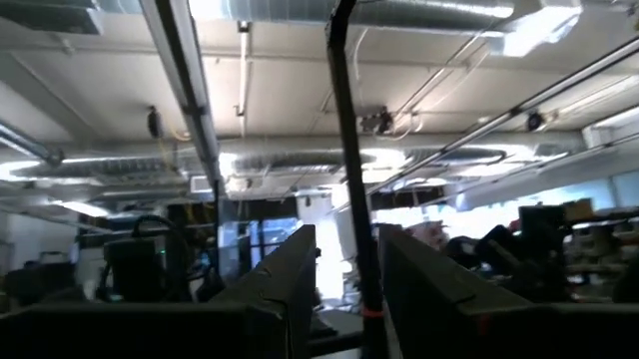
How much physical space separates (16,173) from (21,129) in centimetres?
70.2

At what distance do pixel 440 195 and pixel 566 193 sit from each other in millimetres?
1920

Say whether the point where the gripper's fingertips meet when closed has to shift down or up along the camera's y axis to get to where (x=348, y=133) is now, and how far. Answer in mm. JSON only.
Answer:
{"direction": "up", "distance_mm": 134}

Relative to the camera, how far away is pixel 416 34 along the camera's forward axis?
2.922m

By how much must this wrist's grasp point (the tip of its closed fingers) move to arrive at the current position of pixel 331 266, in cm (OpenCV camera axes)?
(14.5, 130.5, 497.8)

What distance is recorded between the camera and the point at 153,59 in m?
2.808

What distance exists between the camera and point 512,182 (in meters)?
5.469

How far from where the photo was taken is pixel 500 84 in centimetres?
380.5

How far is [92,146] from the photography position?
4.056 meters

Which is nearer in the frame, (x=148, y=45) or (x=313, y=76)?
(x=148, y=45)

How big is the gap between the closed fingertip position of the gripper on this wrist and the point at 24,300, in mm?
395

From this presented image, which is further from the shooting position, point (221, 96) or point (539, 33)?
point (221, 96)

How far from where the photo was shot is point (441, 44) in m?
3.084

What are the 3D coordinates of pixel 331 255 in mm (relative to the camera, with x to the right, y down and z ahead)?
(157, 1162, 5141)

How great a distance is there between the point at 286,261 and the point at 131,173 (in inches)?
198.09

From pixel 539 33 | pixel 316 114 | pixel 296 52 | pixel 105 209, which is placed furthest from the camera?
pixel 105 209

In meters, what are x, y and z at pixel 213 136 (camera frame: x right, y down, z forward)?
(-0.958, -0.410, 2.843)

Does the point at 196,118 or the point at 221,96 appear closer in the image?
the point at 196,118

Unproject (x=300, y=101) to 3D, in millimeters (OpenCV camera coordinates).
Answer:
(-252, -932, 3704)

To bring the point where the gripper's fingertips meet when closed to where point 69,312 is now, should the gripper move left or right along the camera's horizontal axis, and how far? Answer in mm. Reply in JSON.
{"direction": "left", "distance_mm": 38}

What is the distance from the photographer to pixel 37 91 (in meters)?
3.038

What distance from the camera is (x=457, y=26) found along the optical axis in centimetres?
222.0

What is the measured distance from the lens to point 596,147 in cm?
506.5

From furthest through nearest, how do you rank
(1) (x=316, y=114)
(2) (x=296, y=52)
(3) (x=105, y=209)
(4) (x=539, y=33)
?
(3) (x=105, y=209) → (1) (x=316, y=114) → (2) (x=296, y=52) → (4) (x=539, y=33)

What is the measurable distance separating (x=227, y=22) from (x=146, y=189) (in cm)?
335.5

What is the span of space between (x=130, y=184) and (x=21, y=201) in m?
1.334

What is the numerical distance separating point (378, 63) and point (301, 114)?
116.7cm
